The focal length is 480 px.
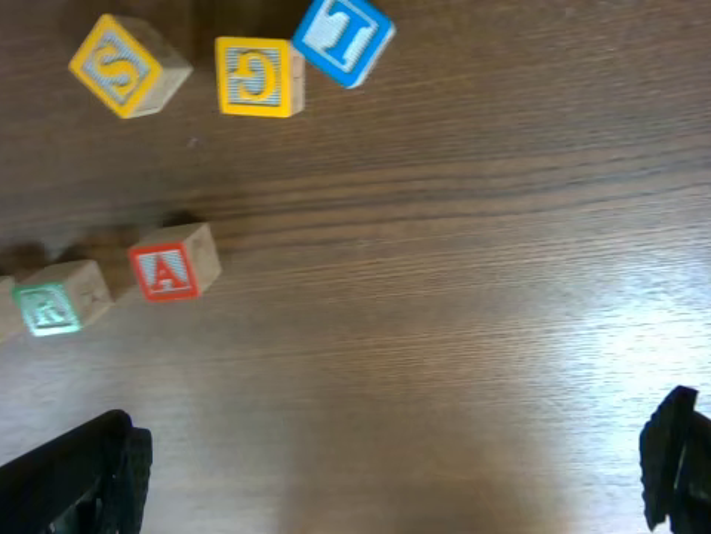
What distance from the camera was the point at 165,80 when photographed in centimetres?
21.5

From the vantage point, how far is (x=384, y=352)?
0.930ft

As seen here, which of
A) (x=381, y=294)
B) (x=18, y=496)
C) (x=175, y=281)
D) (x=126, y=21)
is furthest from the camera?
(x=381, y=294)

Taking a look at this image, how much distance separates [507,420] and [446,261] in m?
0.114

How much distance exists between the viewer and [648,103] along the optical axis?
0.712 feet

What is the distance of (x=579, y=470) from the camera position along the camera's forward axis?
30.4 cm

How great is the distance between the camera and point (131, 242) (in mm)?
273

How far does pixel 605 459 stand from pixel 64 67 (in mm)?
378

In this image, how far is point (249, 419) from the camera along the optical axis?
1.032 ft

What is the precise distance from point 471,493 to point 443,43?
27.7cm

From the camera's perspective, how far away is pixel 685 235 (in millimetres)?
237

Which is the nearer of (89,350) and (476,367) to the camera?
(476,367)

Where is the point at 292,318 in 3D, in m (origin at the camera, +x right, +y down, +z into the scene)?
(-0.036, 0.030, 0.281)

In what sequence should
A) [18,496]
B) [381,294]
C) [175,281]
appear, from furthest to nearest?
[381,294] > [175,281] > [18,496]

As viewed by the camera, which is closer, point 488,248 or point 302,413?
point 488,248

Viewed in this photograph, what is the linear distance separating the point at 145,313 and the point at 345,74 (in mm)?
187

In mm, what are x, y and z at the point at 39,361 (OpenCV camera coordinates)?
(-203, 61, 314)

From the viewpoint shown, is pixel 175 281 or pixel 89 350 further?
pixel 89 350

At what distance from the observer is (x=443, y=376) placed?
0.938 feet

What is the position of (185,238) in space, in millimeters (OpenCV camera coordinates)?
(-84, -14, 241)

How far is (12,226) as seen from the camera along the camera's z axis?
27.7 cm

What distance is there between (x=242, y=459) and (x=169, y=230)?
0.167 m

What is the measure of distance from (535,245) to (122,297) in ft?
0.777
